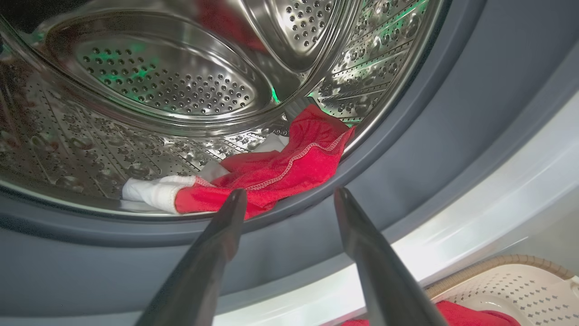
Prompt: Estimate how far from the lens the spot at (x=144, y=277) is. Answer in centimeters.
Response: around 17.8 cm

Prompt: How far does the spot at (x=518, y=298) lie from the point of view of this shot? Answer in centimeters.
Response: around 24.8 cm

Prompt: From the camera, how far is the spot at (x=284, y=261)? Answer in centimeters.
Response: around 19.4 cm

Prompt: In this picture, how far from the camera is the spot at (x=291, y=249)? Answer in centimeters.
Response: around 19.6 cm

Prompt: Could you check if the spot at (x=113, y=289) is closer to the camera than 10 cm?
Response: no

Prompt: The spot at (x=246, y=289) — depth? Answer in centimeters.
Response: around 18.6 cm

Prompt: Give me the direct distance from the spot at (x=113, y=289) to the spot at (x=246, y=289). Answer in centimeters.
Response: around 10.1 cm

